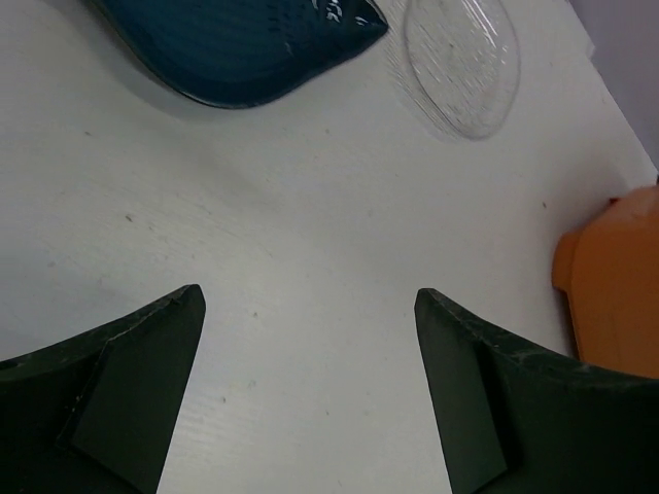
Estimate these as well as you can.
Operator: What's the distance to the dark-blue leaf-shaped plate at (237,51) from the camera position in millimeters? Roughly is fine. Number only.
Robot: 231
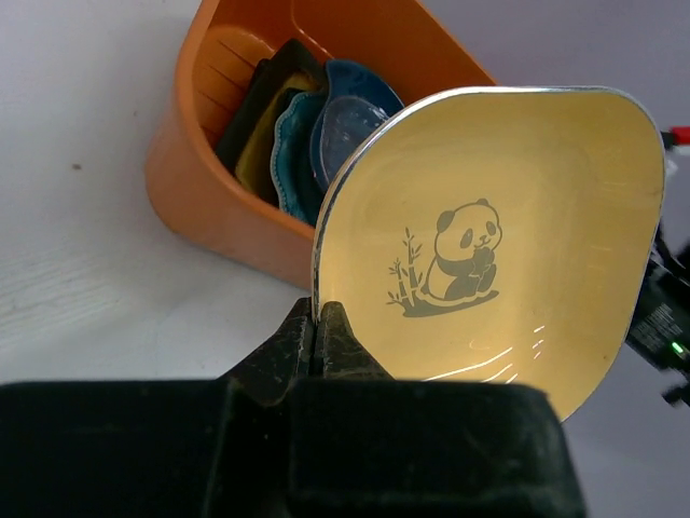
Operator: What's the distance to the yellow plate at (485,248) from the camera position in millimeters? Roughly is fine. Number only.
Robot: 181
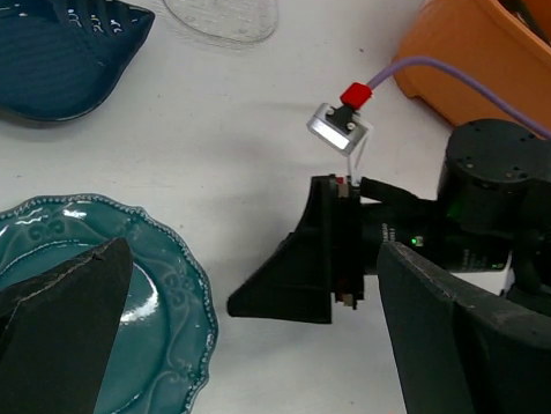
Operator: What's the distance to the plate at (148,348) from the camera position in millimeters? Roughly is fine. Number only.
Robot: 347
